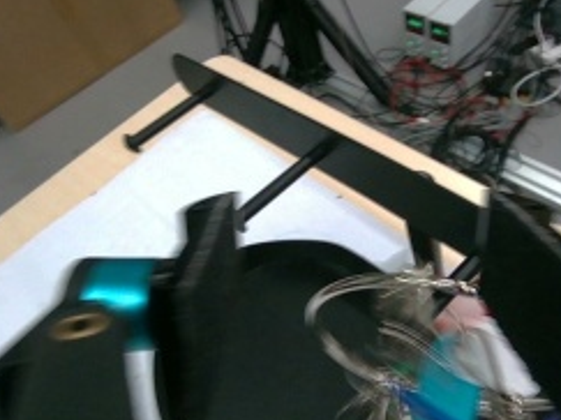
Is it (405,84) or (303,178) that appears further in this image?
(405,84)

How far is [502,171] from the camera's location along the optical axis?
1.149 m

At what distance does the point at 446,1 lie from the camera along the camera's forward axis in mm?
1322

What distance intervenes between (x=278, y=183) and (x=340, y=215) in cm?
21.7

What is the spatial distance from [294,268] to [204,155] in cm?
15.9

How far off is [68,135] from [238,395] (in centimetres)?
153.7

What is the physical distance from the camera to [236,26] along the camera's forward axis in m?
1.169

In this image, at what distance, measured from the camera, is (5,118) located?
1.698m

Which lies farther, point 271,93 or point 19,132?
point 19,132

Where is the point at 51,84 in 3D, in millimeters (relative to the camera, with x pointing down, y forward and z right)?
(-424, 1731, -766)

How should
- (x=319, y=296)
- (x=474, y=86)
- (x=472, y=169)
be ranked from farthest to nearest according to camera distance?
(x=474, y=86)
(x=472, y=169)
(x=319, y=296)

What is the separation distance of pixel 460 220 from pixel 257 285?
0.241 metres

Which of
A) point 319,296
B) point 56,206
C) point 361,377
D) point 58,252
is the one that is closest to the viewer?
point 361,377

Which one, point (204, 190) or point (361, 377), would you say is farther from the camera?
point (204, 190)

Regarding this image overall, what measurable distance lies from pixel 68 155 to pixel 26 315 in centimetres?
129.5

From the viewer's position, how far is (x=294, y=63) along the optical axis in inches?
56.81

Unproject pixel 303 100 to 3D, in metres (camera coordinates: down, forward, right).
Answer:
(-0.109, 0.501, 0.024)

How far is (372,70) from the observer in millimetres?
1345

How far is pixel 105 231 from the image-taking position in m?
0.441

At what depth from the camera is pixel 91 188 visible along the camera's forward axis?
0.510 metres

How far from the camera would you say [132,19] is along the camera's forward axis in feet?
5.838

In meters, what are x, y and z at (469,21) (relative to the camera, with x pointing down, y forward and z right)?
(-0.503, 1.309, 0.506)

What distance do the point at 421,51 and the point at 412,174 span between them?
1392mm
